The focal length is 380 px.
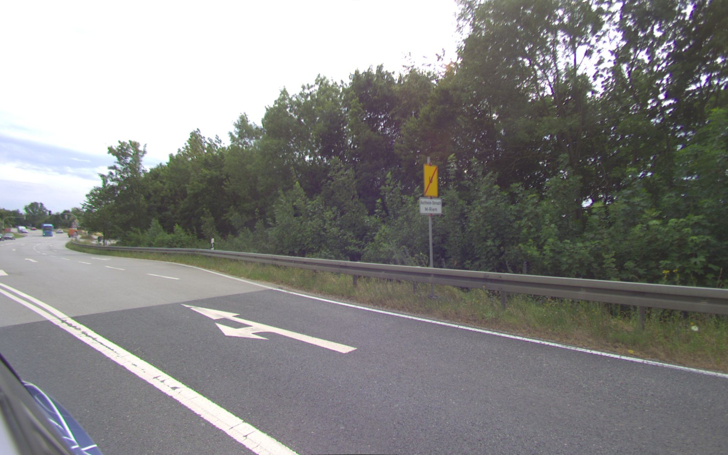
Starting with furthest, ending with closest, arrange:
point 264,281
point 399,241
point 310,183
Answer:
point 310,183 > point 399,241 > point 264,281

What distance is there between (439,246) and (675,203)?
5.08 meters

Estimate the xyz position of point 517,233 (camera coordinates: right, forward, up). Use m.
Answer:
(3.66, 8.68, -0.17)

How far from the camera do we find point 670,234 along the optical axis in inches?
261

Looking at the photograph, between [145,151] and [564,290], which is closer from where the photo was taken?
[564,290]

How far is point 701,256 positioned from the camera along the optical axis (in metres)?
6.53

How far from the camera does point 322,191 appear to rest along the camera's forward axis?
72.1ft

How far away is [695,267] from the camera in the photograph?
20.8ft

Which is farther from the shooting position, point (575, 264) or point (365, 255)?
point (365, 255)

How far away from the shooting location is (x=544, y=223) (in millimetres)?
8653

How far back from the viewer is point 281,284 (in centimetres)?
1090

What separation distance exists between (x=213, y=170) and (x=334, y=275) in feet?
91.9

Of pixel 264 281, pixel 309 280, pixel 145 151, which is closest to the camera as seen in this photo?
pixel 309 280

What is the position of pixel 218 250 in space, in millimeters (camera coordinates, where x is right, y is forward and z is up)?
(-7716, 20900, -1316)

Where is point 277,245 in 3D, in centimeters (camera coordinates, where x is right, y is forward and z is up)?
(-342, 1603, -79)

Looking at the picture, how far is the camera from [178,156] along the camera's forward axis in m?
41.8

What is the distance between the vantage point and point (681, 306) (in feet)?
15.5

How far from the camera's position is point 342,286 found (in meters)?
9.65

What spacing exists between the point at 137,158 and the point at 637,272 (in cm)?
4198

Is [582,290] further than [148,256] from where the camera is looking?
No

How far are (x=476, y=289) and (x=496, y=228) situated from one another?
1788 mm

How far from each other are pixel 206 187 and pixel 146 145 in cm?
1087

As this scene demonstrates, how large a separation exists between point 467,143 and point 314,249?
7.18 m
